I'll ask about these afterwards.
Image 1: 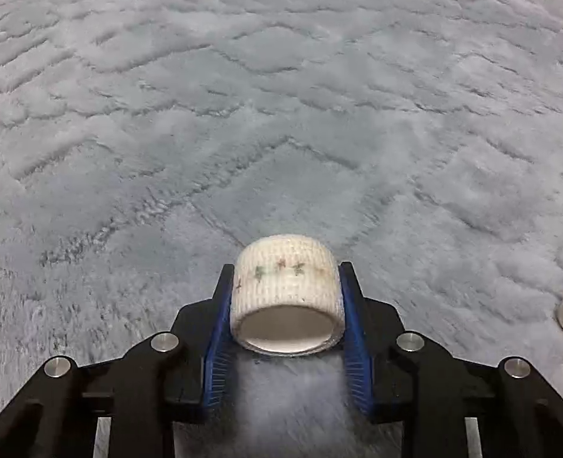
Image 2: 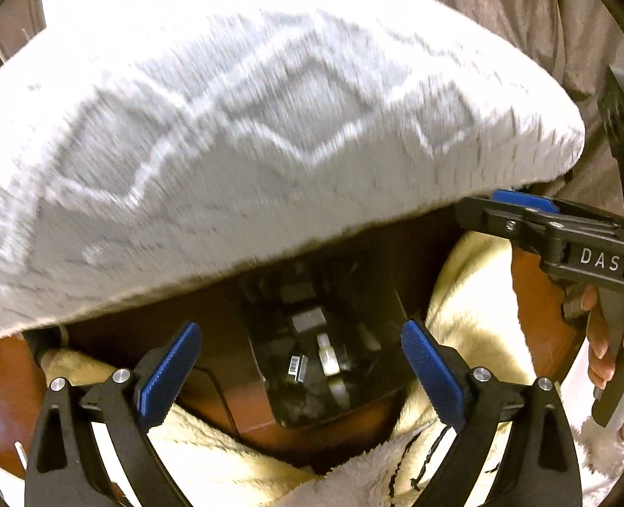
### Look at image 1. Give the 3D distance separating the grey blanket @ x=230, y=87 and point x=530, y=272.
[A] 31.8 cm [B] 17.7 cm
[B]

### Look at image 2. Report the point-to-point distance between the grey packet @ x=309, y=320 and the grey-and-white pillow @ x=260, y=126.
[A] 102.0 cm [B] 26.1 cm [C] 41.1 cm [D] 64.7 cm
[C]

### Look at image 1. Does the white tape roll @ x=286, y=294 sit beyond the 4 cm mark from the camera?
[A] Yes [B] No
[A]

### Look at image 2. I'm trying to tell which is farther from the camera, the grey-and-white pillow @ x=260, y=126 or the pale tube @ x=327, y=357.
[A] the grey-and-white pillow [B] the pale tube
[B]

